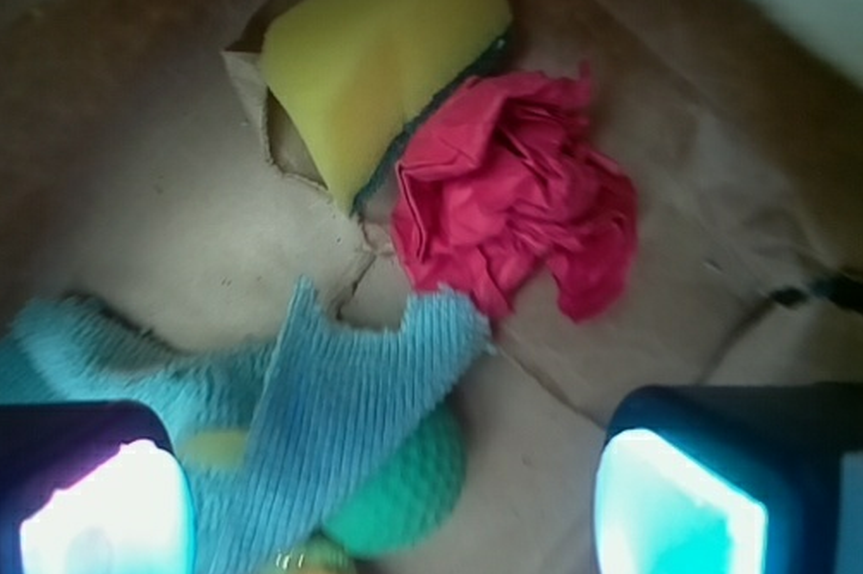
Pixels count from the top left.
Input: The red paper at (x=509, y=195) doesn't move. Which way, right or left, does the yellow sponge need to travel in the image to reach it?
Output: Right.
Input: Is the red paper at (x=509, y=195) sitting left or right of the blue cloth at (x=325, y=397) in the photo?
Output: Right.
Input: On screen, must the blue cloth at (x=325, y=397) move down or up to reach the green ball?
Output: Down.
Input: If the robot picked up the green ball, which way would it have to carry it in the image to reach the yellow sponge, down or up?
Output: Up.
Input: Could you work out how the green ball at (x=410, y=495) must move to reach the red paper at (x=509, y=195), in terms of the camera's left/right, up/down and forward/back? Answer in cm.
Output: 2 cm to the right, 6 cm up, 1 cm back.
